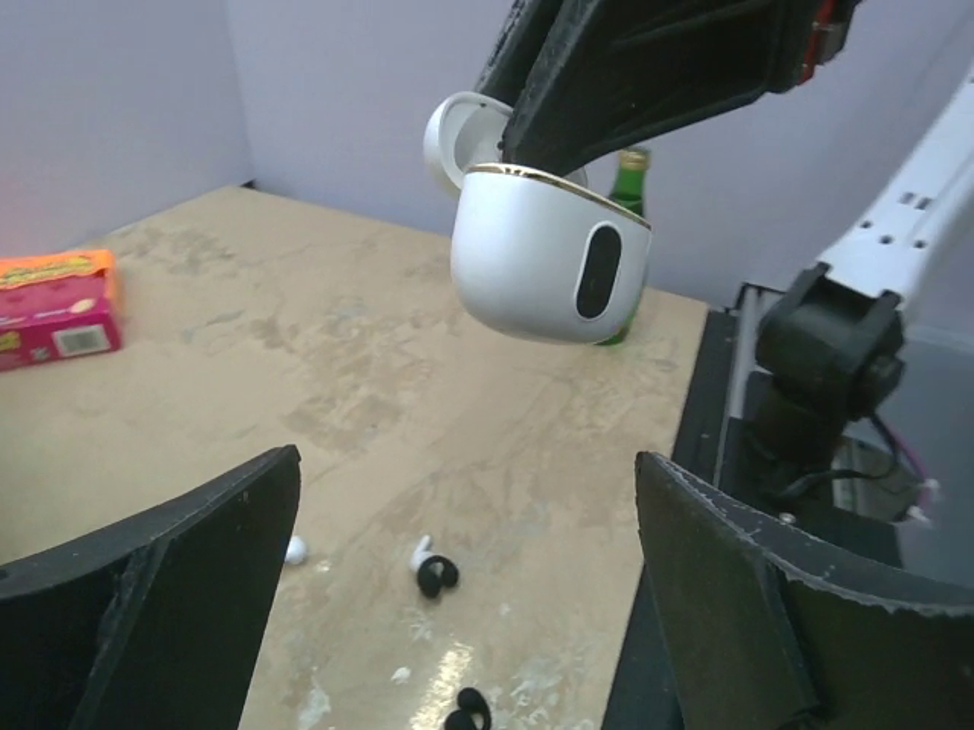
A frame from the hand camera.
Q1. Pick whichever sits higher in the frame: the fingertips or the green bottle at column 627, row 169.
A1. the green bottle at column 627, row 169

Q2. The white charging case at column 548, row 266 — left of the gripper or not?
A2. no

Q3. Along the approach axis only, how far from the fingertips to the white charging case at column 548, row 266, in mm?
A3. 9 mm

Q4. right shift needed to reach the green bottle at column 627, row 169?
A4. yes

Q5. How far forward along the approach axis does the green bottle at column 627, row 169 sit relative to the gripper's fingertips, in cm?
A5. 39.0 cm

